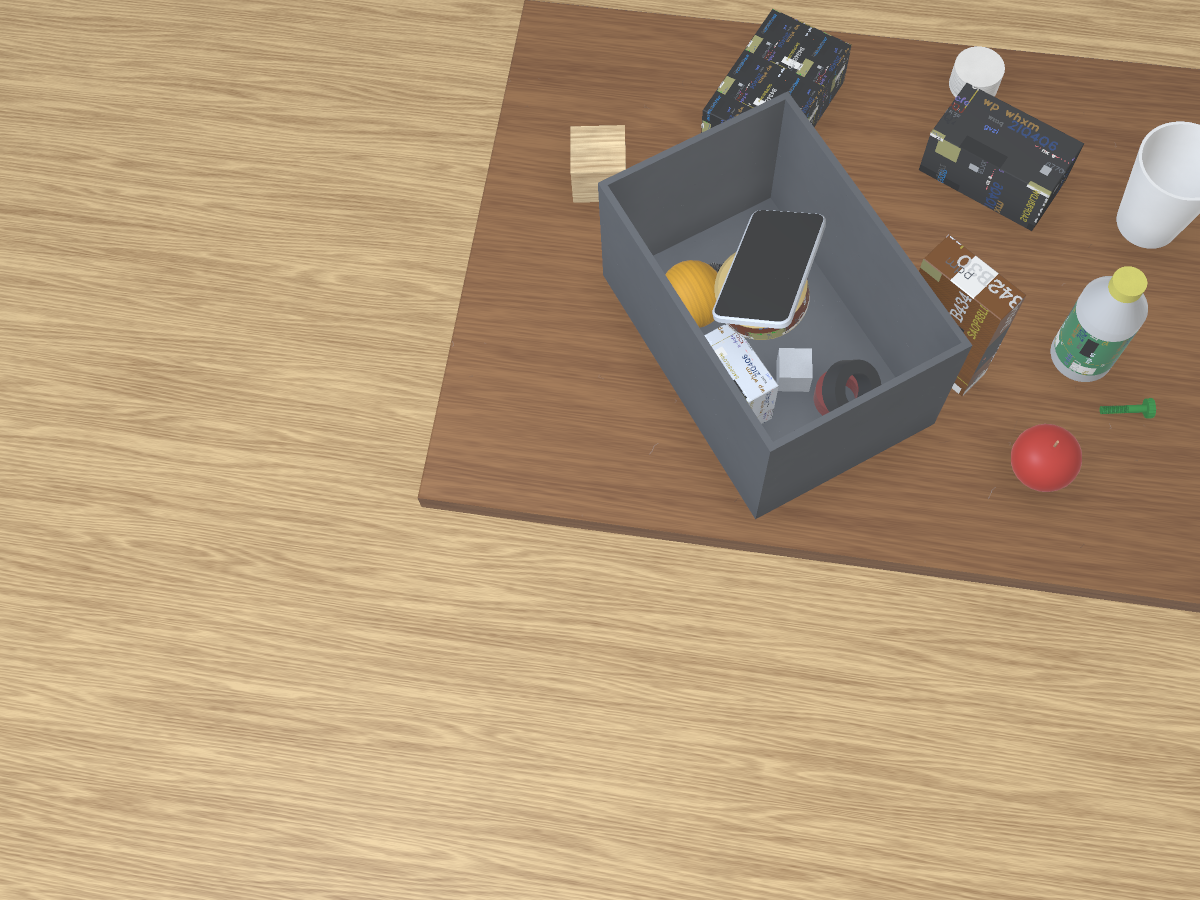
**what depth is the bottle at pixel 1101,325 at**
1.25 meters

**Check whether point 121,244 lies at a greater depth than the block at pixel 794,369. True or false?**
True

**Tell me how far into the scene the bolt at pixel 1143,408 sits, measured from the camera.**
1.32 meters

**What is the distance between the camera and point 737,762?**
2.15 meters

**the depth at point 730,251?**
1.41 meters

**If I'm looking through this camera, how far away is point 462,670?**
2.22 meters

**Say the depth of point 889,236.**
1.22 meters

